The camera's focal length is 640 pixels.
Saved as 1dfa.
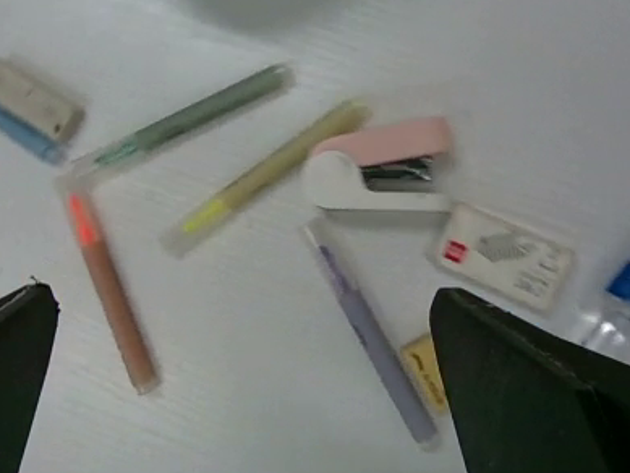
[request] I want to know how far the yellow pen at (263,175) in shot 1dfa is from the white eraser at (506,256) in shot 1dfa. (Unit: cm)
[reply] 11.4
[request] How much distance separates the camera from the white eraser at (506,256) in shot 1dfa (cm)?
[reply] 28.8
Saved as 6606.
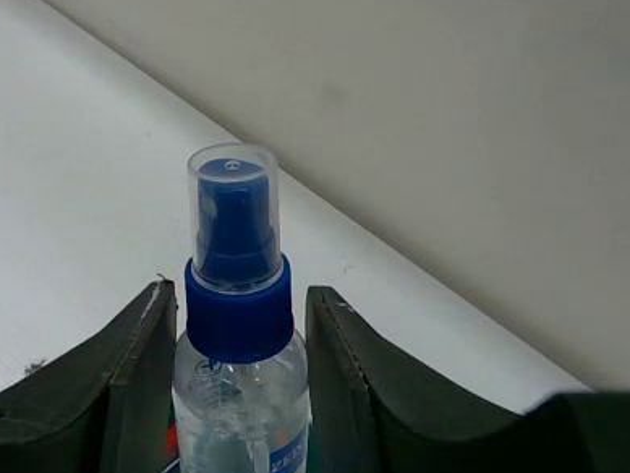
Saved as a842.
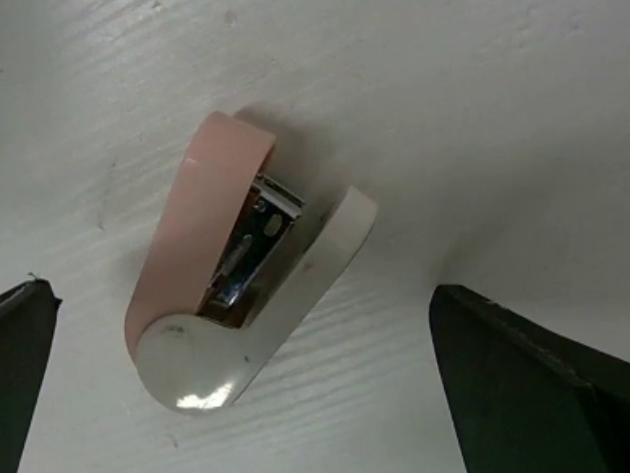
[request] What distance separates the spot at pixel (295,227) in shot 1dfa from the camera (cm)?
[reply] 30.9
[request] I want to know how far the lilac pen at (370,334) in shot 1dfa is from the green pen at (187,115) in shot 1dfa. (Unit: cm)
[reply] 13.5
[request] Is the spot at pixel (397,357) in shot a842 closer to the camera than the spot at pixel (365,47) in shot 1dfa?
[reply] Yes.
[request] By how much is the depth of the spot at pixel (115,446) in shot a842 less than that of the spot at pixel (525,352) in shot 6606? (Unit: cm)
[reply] 29.0
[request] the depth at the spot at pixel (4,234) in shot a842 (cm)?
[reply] 16.7
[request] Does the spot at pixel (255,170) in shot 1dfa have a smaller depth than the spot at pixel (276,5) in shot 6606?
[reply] Yes.
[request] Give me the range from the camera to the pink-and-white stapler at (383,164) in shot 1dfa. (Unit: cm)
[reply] 28.3
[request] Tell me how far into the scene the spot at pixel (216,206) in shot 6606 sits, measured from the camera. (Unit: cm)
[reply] 11.7
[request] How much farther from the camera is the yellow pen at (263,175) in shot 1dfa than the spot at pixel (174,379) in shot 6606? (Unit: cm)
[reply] 16.3
